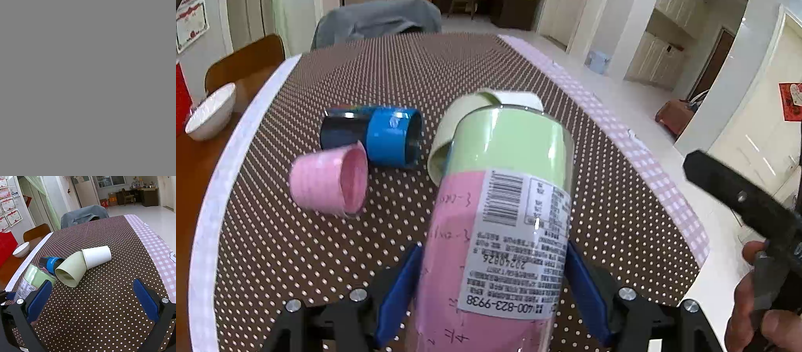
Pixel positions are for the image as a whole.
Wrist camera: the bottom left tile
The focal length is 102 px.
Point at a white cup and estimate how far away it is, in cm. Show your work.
Pixel: (97, 256)
Opposite edges: (84, 259), (110, 252)
Span in pixels = √((110 - 84)² + (259 - 252)²) = 27 px
Real span ≈ 8.8 cm
Distance = focal length × real span / span in pixels = 102 × 8.8 / 27 = 33.2 cm
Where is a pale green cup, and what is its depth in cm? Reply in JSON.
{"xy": [71, 271], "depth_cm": 26.5}
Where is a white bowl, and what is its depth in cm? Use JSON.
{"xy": [21, 251], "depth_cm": 59.6}
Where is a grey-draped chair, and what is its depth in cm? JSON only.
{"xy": [84, 215], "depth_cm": 99.8}
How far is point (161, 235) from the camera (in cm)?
157.8
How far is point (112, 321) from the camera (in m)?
0.185
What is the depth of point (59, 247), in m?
0.553
